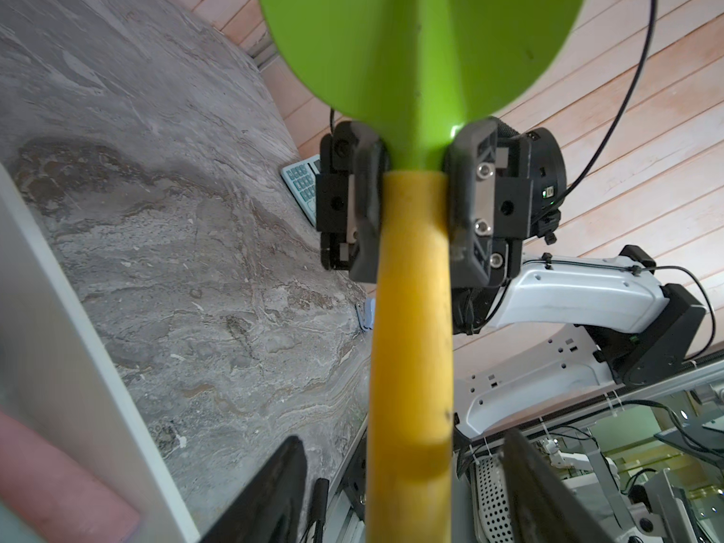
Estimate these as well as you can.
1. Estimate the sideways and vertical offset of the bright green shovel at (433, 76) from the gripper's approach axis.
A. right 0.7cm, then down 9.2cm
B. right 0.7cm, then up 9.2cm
B
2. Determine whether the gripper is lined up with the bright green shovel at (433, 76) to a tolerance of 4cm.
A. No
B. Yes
A
